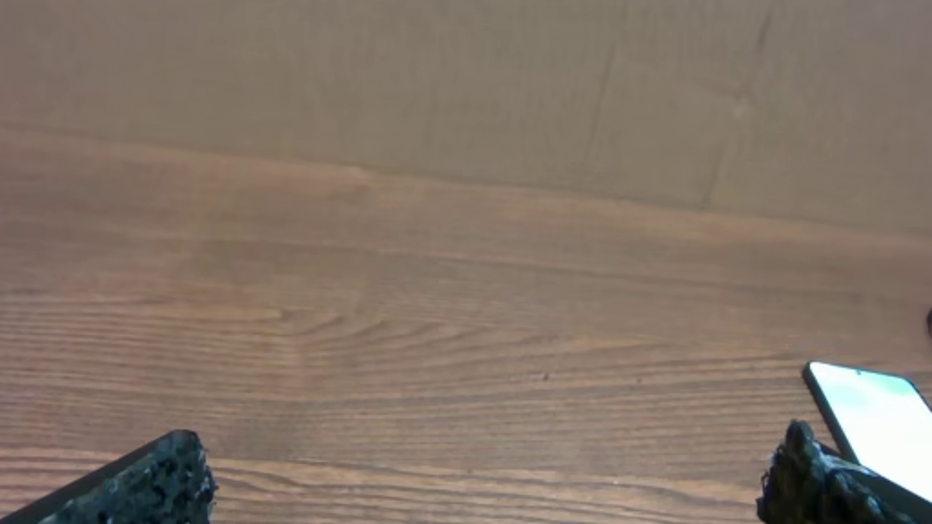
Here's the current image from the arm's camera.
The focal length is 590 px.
Input: Relative to the gripper, how far over to the left or right is the phone, in m? Roughly is fine. Digits only. Positive means left.
Output: -0.24
Input: Along the approach axis only, how far from the fingertips to the phone, in m? Roughly is fine. Digits only.
Output: 0.21
